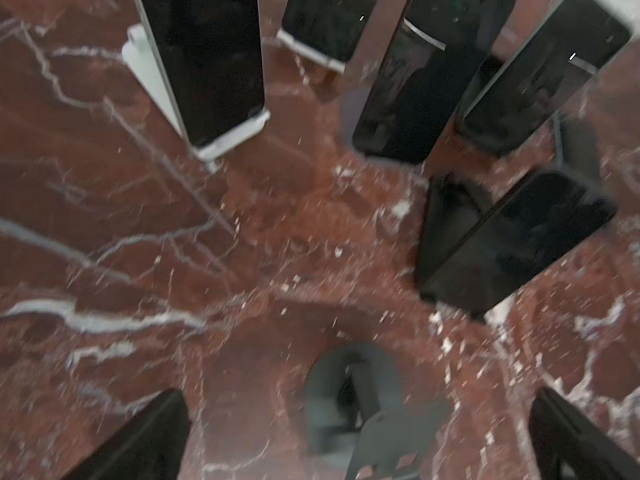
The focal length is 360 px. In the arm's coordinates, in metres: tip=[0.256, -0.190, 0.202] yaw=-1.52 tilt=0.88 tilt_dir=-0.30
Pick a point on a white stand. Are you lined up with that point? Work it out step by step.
White stand: at (139, 56)
Spot straight below the gripper: (254, 369)
Offset right in the picture ≈ -0.109 m
Offset up in the picture ≈ 0.218 m
Picture right, in the arm's axes = (cos(yaw), sin(yaw)) = (cos(-1.52), sin(-1.52)) = (0.051, -0.999)
Picture up, in the arm's axes = (-sin(yaw), cos(yaw)) = (0.999, 0.051)
Move = offset right * picture right + offset up * picture up = -0.109 * (0.051, -0.999) + 0.218 * (0.999, 0.051) = (0.212, 0.120) m
Target = tip + move = (0.256, -0.190) + (0.212, 0.120) = (0.468, -0.070) m
Distance to move = sqrt(0.212^2 + 0.120^2) = 0.244 m
Lined up (within 0.02 m)? 0.244 >= 0.02, so no
